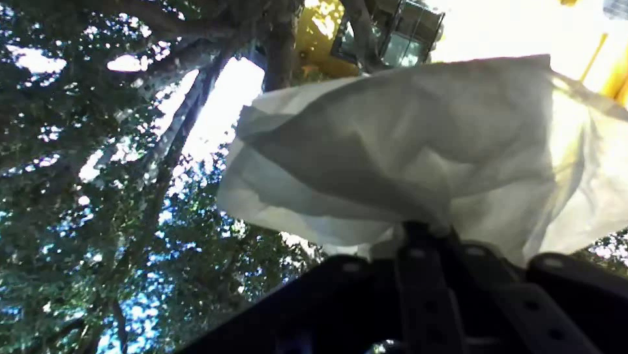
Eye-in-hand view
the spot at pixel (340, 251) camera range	0.152m
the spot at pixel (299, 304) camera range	0.106m
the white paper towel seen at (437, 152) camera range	0.132m
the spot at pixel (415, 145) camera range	0.132m
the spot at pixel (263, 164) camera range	0.147m
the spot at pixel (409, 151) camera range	0.133m
